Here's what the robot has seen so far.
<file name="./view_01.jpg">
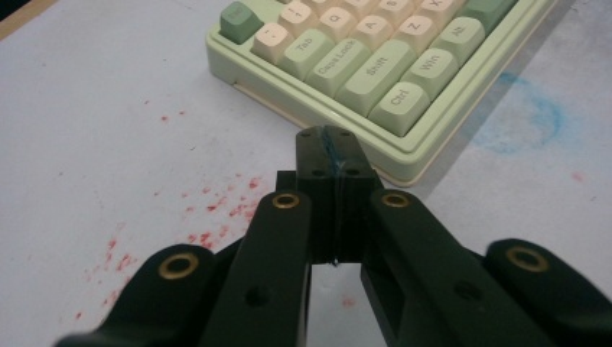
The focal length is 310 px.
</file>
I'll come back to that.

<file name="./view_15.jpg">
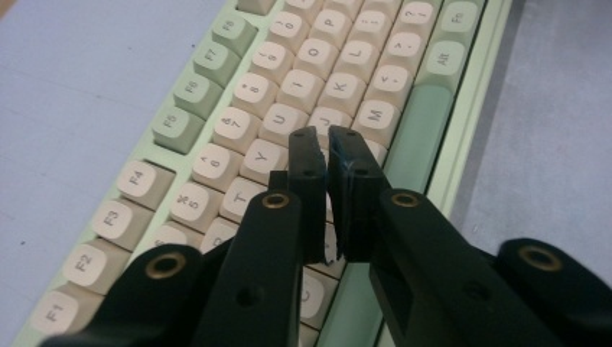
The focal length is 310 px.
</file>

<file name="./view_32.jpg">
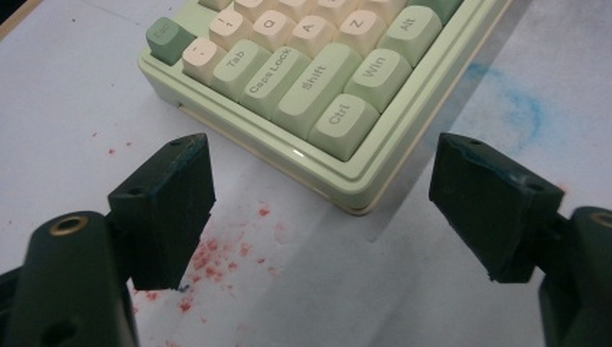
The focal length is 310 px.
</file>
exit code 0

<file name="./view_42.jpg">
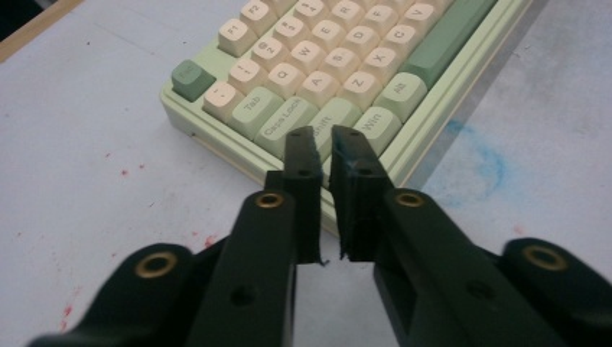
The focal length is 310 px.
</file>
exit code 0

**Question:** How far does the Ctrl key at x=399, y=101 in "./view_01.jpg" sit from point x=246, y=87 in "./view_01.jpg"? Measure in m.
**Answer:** 0.096m

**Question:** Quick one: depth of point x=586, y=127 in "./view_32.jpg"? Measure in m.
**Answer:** 0.114m

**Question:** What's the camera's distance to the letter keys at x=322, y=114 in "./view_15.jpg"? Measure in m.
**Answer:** 0.134m

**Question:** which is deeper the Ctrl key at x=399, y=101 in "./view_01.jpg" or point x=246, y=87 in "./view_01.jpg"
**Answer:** Point x=246, y=87 in "./view_01.jpg"

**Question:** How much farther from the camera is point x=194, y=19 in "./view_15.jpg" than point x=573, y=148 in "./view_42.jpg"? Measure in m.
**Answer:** 0.076m

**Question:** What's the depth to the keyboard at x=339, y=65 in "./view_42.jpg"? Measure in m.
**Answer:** 0.160m

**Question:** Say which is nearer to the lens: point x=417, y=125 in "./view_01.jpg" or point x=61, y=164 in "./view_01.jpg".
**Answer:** Point x=417, y=125 in "./view_01.jpg"

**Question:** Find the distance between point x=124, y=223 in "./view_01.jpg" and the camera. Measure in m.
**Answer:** 0.165m

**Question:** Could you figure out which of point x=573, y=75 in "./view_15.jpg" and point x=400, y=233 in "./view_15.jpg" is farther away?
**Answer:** Point x=573, y=75 in "./view_15.jpg"

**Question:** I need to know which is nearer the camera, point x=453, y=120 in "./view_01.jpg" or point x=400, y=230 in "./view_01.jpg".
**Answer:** Point x=400, y=230 in "./view_01.jpg"

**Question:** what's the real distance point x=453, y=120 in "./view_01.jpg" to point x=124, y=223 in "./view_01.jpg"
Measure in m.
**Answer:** 0.171m

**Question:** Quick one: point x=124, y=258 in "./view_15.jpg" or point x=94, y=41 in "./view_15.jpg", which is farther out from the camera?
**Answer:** Point x=94, y=41 in "./view_15.jpg"

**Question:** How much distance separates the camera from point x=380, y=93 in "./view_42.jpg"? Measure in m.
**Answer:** 0.150m

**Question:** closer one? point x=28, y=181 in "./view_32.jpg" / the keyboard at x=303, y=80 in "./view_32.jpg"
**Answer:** The keyboard at x=303, y=80 in "./view_32.jpg"

